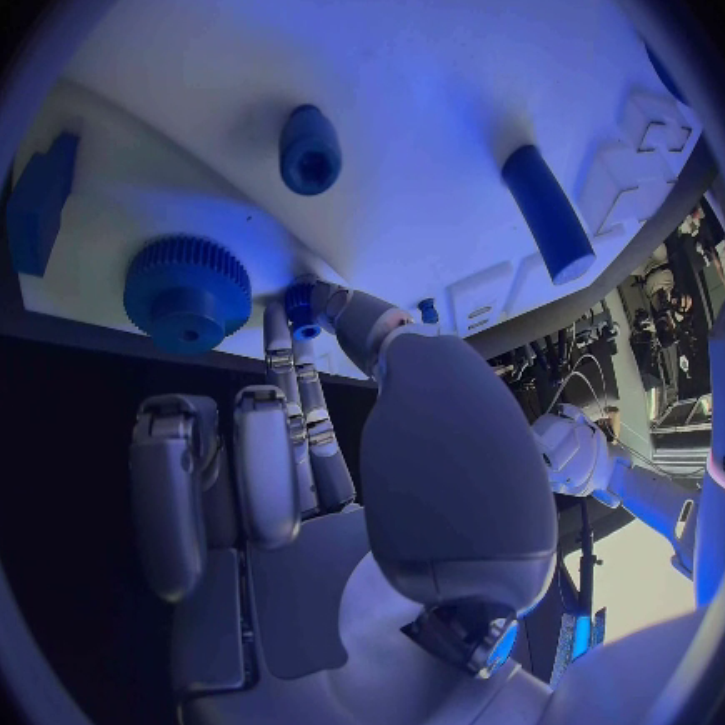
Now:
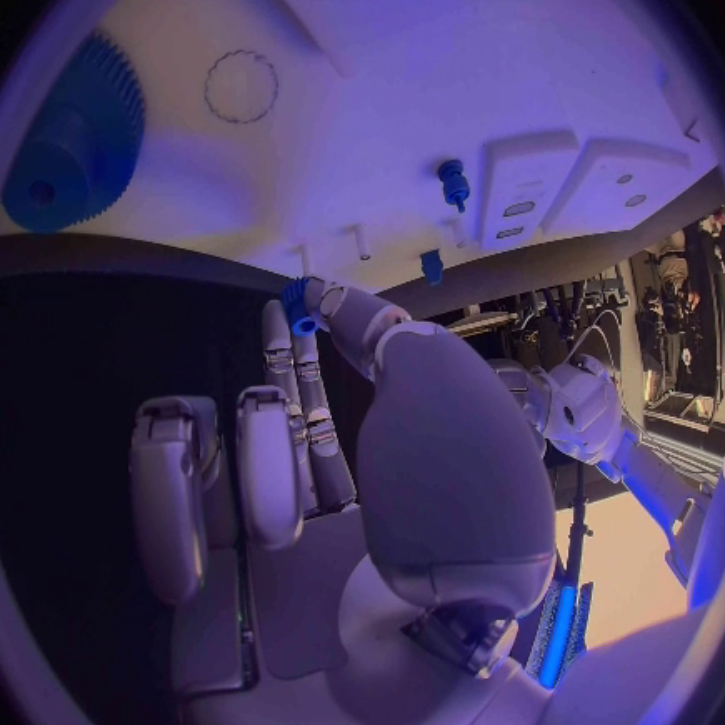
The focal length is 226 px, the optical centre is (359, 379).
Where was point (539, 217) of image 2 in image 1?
[499, 308]
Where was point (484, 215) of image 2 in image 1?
[455, 319]
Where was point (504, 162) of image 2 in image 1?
[461, 296]
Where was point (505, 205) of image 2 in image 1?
[468, 313]
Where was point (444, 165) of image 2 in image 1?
[421, 304]
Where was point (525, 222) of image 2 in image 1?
[488, 316]
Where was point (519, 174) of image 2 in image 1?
[473, 297]
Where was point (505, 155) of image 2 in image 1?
[461, 291]
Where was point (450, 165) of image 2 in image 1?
[425, 304]
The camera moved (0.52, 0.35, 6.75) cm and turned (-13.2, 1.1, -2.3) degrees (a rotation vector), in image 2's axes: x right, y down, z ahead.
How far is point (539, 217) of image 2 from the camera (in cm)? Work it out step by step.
Match in image 1: (499, 308)
Lens distortion: too large to triangulate
Depth by eye: about 12.9 cm
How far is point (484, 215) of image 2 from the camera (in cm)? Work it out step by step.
Match in image 1: (455, 319)
Lens distortion: too large to triangulate
Depth by eye: about 13.2 cm
